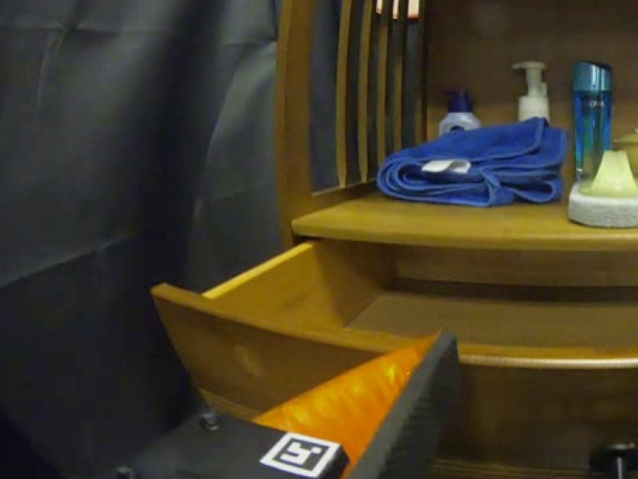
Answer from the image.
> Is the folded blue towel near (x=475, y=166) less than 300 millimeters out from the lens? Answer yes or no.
No.
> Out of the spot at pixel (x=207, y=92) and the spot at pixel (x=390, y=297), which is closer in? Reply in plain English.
In the depth comparison of the spot at pixel (x=207, y=92) and the spot at pixel (x=390, y=297), the closer one is the spot at pixel (x=390, y=297).
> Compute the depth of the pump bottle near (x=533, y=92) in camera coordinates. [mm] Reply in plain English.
Along the camera's viewing axis, the pump bottle near (x=533, y=92) is 575 millimeters out.
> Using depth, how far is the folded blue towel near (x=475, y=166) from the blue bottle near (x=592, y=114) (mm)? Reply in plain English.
In the real scene, the folded blue towel near (x=475, y=166) and the blue bottle near (x=592, y=114) are separated by 244 millimeters, point to point.
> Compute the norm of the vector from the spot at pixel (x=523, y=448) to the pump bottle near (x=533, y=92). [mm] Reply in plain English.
Measured point to point, the spot at pixel (x=523, y=448) and the pump bottle near (x=533, y=92) are 580 millimeters apart.
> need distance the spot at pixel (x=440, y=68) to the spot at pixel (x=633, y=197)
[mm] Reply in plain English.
The direct distance between the spot at pixel (x=440, y=68) and the spot at pixel (x=633, y=197) works out to 483 millimeters.
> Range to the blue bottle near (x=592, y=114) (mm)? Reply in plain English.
From the lens, the blue bottle near (x=592, y=114) is about 520 millimeters away.
